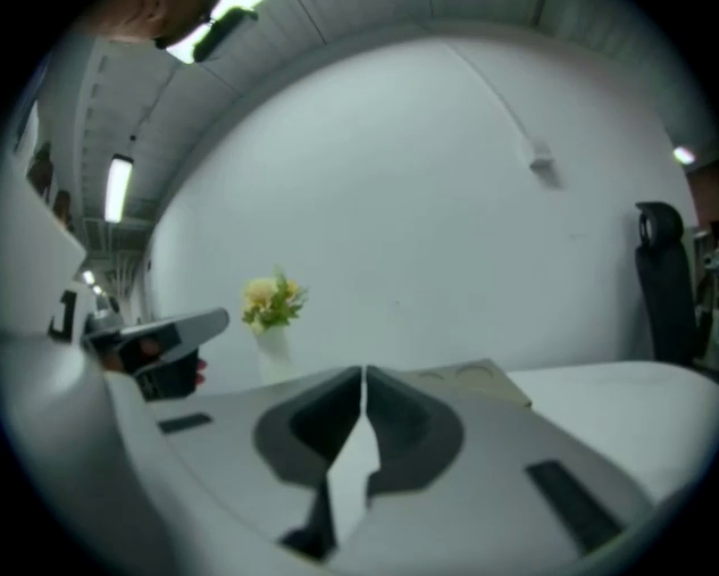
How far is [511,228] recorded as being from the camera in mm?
343

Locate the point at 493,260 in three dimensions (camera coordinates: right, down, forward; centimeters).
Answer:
(34.4, -6.9, 36.8)

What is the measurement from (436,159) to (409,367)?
1.972 feet

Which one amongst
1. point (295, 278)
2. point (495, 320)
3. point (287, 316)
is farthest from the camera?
point (295, 278)

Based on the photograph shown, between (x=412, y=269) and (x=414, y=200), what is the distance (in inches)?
7.52

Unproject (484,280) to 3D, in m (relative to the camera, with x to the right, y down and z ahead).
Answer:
(0.320, -0.019, 0.380)

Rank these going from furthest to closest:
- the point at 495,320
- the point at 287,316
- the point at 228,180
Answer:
the point at 228,180 → the point at 495,320 → the point at 287,316

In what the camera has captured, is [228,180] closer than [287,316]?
No

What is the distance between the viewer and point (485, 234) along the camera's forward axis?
0.369 meters

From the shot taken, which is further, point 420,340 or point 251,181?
point 251,181

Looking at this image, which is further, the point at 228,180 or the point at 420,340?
the point at 228,180

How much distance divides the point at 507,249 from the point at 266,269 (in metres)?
0.781

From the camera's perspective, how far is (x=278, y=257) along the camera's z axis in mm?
581

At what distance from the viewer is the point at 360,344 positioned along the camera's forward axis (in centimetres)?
50.0

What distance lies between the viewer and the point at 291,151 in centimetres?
53.9

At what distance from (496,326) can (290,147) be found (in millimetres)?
942

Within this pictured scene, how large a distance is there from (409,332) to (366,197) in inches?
15.96

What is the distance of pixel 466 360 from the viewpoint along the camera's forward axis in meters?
0.404

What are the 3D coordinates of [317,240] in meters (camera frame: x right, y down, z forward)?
(-0.134, -0.152, 0.524)

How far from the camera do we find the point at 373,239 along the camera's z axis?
1.530ft

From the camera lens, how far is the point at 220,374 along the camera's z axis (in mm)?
828

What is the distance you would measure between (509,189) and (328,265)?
0.570m

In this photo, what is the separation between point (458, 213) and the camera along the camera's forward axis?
0.387 m
